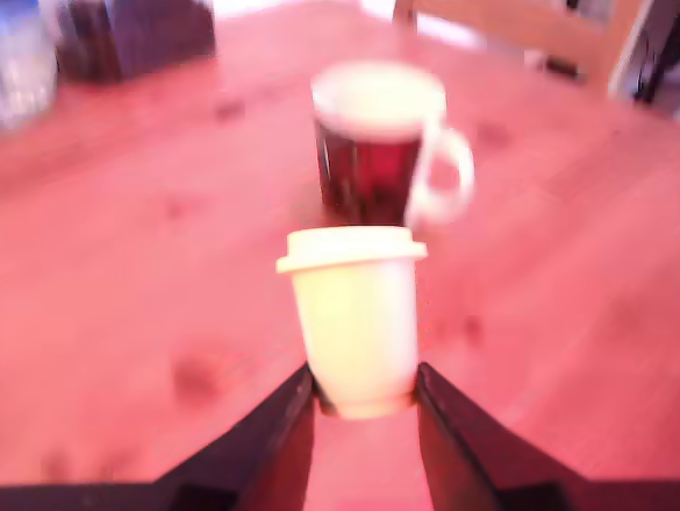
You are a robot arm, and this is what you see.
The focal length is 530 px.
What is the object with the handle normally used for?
Drinking beverages

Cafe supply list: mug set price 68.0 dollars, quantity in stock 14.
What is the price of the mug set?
68.0 dollars

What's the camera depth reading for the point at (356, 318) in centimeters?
10.9cm

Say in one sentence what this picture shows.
A gripper holds a pale yellow cup-shaped object above a reddish table, with a handled mug behind it.

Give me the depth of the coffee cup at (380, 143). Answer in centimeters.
28.7cm

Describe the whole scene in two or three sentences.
Two dark gripper fingers hold a pale, cup-shaped object with a wide rim over a reddish tabletop. Behind it stands a mug with a white handle and a dark red-brown lower part. The background is blurry, with a dark boxy item at the top left and part of what looks like a wooden chair at the top right.

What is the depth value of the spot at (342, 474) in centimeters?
22.1cm

